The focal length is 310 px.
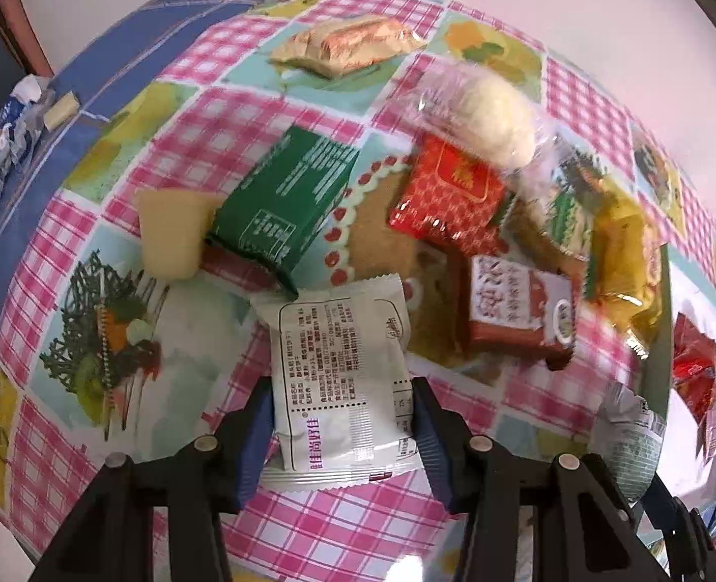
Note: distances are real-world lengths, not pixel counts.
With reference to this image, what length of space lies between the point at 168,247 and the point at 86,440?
117 mm

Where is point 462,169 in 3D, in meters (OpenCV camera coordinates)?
(0.059, -0.069, 0.161)

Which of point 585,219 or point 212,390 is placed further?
point 585,219

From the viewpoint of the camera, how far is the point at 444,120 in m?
0.14

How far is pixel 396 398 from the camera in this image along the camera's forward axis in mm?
105

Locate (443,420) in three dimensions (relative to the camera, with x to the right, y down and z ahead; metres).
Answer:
(0.027, 0.039, 0.087)

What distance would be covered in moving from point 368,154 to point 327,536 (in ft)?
0.66

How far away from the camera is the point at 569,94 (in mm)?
220

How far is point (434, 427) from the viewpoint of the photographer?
84mm

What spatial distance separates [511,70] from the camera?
0.713 ft

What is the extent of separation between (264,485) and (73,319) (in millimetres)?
139

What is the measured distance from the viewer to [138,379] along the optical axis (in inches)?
4.72

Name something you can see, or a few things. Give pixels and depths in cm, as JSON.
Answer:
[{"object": "green box", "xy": [285, 204], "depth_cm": 12.5}, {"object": "red-and-white carton", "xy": [519, 306], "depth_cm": 12.7}, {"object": "golden wrapped pastry", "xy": [346, 44], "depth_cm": 15.4}, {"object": "worktop", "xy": [372, 515], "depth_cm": 11.6}, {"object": "red pouch", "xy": [448, 199], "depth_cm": 15.5}, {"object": "cream cup", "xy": [168, 240], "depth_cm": 11.5}]

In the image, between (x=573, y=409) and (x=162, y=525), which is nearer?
(x=162, y=525)

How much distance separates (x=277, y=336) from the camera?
112 millimetres

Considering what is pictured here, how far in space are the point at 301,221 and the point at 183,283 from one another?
0.222 ft

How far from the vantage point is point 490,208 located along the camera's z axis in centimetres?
15.8

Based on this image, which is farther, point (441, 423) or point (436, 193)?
point (436, 193)
